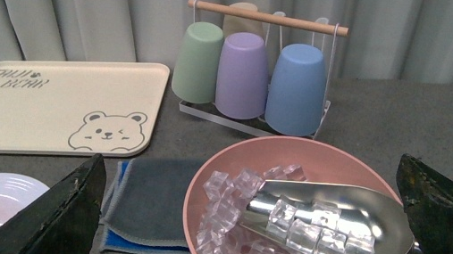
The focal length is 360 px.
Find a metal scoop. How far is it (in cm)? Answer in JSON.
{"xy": [368, 210], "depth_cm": 31.1}
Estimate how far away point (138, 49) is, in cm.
73.4
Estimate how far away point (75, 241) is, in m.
0.082
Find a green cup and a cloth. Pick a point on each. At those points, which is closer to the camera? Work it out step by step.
Green cup: pixel (193, 84), depth ≈ 52.7 cm
Cloth: pixel (141, 208), depth ≈ 42.3 cm
Comparison: 42.3 < 52.7
Answer: cloth
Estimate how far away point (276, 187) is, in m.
0.356
